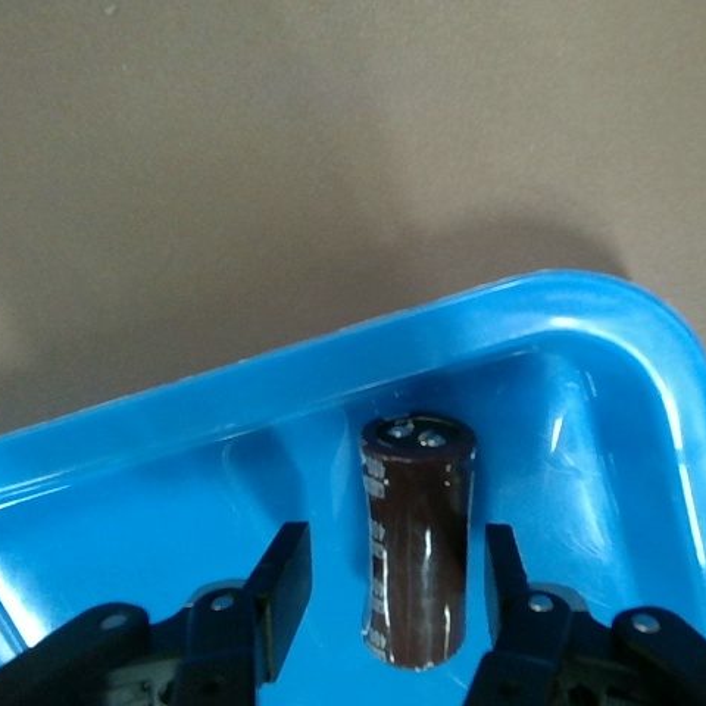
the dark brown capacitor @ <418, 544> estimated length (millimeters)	66
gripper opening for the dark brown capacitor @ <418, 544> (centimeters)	2.4
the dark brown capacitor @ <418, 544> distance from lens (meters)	0.137
